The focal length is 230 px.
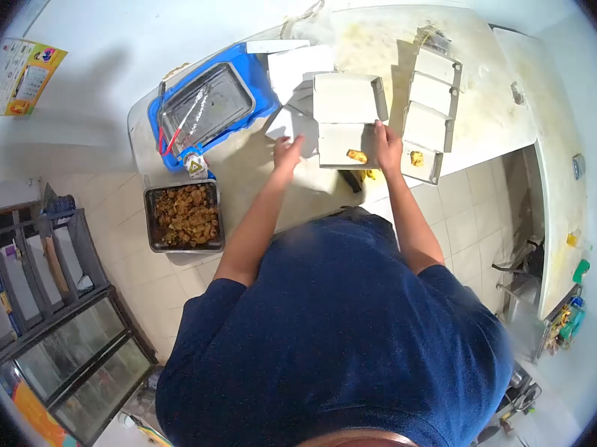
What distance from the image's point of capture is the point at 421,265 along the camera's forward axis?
397 mm

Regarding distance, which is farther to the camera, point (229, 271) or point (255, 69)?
point (255, 69)

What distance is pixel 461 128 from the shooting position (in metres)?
0.621

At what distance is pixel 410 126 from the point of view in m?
0.607

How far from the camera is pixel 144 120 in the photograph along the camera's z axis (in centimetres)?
68.5

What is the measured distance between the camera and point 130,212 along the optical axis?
1.413 m

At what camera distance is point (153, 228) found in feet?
2.501

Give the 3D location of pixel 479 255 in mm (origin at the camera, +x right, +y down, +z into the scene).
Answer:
(1389, 248, 1345)

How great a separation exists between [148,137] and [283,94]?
55.6cm

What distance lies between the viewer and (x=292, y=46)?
54.5 centimetres

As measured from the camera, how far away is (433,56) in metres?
0.523

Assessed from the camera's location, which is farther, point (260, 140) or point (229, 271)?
point (260, 140)

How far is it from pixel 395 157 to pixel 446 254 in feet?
4.312

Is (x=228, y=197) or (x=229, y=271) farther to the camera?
(x=228, y=197)

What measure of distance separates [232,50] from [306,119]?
38.5 cm

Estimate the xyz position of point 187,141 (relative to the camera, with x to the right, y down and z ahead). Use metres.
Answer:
(-0.406, -0.300, 0.732)

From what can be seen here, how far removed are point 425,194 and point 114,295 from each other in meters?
2.820

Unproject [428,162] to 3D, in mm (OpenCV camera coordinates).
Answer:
(440, -206, 670)

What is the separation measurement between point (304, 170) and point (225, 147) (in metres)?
0.281

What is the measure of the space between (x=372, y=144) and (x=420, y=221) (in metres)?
0.236

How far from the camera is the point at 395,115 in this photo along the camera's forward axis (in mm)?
657
